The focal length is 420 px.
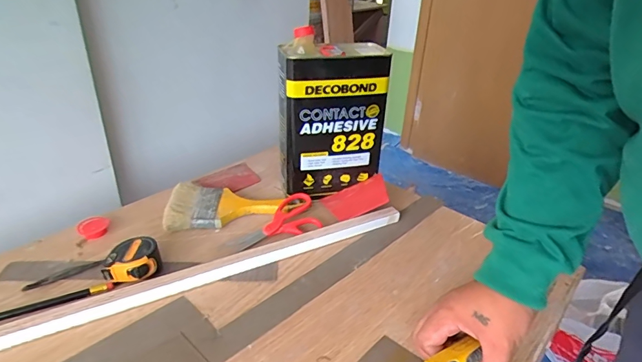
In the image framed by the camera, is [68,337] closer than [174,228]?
Yes

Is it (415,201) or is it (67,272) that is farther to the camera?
(415,201)

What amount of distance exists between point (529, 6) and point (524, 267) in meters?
2.06

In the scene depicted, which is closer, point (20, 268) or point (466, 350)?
point (466, 350)

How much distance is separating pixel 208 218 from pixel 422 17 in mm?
1662

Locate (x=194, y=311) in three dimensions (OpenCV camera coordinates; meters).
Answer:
(-0.153, 0.158, 0.504)

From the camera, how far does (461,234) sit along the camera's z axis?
0.65 m

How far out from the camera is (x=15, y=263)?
1.878 ft

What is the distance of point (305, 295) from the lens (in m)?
0.53

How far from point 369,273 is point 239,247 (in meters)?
0.19

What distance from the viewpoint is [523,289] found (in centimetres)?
39.5

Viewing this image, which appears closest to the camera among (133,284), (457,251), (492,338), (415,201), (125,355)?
(492,338)

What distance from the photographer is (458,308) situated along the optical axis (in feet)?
1.35

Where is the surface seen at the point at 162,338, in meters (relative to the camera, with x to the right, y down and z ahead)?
(-0.177, 0.176, 0.467)

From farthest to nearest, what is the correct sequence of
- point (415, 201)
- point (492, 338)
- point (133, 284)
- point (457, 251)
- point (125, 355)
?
point (415, 201) > point (457, 251) > point (133, 284) > point (125, 355) > point (492, 338)

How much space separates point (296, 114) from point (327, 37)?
2.465ft

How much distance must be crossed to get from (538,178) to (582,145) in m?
0.04

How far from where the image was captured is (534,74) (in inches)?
14.59

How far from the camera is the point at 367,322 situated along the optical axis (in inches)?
19.62

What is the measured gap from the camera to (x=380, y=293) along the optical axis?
540 millimetres

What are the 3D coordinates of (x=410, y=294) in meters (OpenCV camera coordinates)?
(0.116, 0.146, 0.539)

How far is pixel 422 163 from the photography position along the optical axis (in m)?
2.23

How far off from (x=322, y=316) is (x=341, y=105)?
0.31m
